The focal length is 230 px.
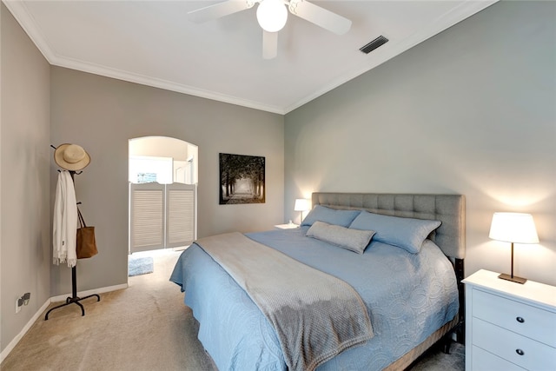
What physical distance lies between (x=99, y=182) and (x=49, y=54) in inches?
59.2

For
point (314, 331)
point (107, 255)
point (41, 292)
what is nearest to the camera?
point (314, 331)

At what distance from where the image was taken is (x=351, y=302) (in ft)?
4.18

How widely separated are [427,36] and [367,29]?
0.63 metres

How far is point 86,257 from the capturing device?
247cm

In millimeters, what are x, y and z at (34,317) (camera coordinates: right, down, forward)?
(-2421, 1312, 2250)

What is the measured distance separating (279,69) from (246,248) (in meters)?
2.31

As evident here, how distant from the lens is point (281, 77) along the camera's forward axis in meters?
3.20

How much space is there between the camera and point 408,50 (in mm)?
2457

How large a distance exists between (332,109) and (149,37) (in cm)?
244

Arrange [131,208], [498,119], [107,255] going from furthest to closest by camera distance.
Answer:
[131,208]
[107,255]
[498,119]

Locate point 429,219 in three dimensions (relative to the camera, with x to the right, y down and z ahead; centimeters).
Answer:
(147, 33, 219)

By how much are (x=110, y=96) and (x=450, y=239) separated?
13.9 ft

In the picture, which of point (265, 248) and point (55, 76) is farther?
point (55, 76)

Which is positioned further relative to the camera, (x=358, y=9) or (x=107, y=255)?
(x=107, y=255)

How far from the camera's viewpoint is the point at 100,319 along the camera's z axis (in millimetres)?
2309

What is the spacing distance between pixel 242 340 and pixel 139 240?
3227 mm

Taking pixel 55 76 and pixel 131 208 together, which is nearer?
pixel 55 76

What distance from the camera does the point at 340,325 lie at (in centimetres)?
119

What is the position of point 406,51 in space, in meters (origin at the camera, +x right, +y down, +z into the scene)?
(1.40, -1.47, 2.48)

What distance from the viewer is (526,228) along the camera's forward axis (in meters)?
1.49

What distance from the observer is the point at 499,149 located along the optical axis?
1842mm

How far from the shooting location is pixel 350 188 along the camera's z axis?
3.13 m
